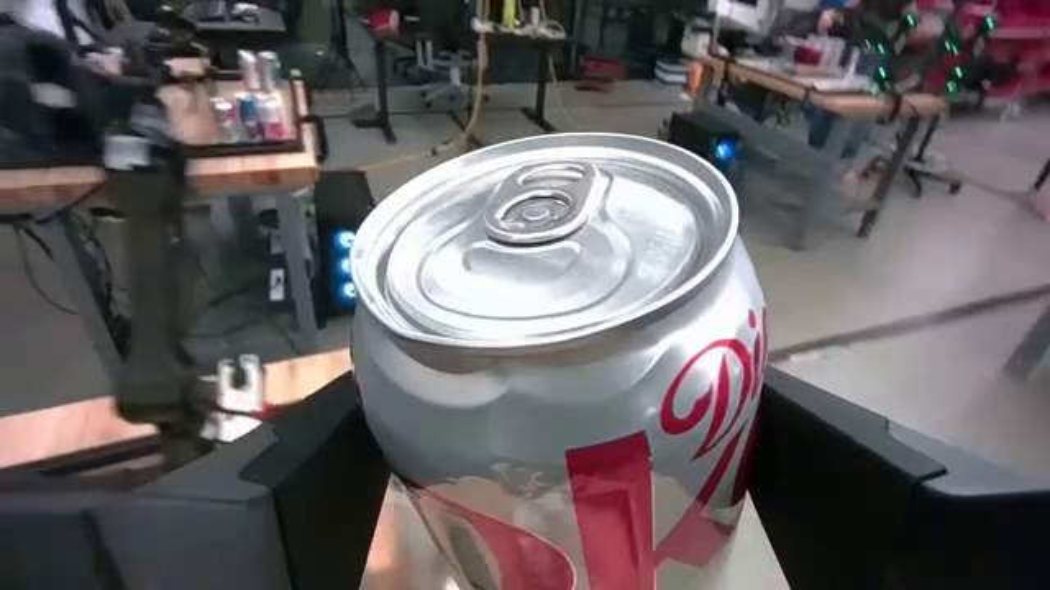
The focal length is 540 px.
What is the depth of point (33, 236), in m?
1.41
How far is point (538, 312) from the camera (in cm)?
6.7
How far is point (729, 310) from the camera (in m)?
0.07
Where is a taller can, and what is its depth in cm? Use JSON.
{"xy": [560, 325], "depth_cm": 6.5}
